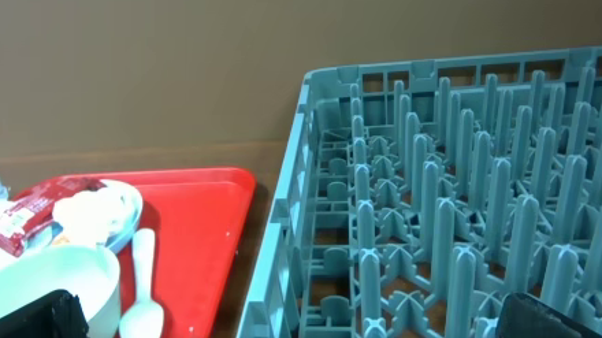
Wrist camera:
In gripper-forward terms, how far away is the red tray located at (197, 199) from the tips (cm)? ~36.9 cm
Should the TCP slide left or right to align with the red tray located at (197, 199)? Left
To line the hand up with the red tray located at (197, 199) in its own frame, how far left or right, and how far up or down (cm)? Left: 10.7 cm / down: 19.1 cm
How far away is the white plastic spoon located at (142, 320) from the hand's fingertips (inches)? ~11.3 in
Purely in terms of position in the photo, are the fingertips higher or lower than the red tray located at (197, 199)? Lower
